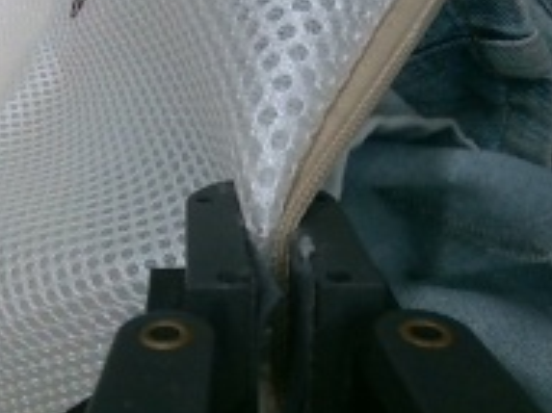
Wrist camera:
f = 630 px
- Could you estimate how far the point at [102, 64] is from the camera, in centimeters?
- Around 17.5 cm
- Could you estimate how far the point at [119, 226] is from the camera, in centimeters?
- Around 14.0 cm
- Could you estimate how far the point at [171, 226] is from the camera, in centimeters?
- Around 12.7 cm
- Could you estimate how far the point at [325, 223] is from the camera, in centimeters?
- Around 9.5 cm
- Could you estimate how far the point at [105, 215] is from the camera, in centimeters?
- Around 14.7 cm
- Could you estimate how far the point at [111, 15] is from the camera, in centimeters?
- Around 17.4 cm
